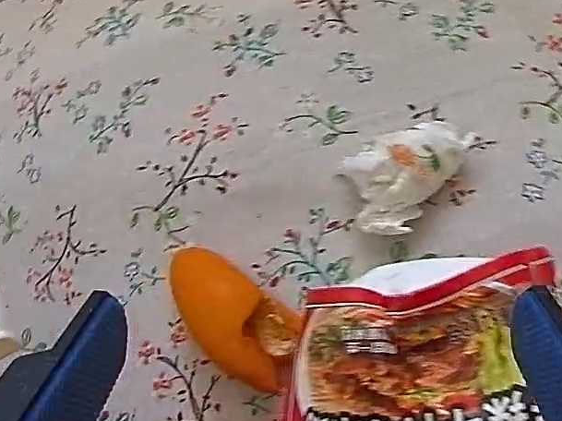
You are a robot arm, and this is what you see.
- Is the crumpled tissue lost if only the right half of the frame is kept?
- no
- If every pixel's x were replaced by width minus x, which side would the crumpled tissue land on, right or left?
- left
